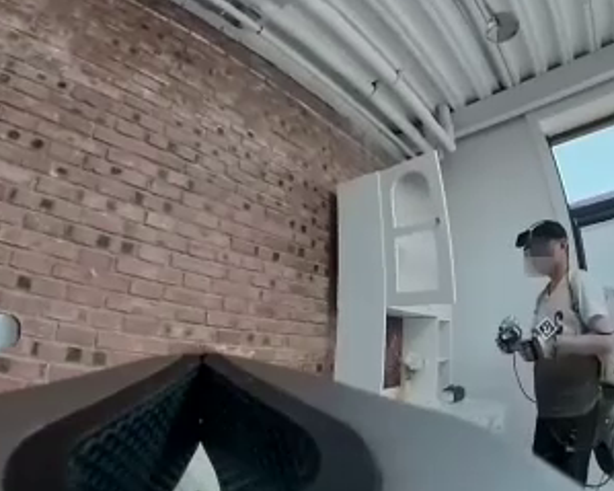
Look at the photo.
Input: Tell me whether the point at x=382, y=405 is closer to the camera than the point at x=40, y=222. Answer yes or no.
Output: yes
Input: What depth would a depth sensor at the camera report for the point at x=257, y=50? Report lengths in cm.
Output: 151.2 centimetres
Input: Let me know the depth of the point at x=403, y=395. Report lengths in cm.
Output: 181.7 centimetres
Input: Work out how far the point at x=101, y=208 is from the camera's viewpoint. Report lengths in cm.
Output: 79.6 centimetres
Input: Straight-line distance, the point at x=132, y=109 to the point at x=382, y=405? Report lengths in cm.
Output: 115.8 centimetres
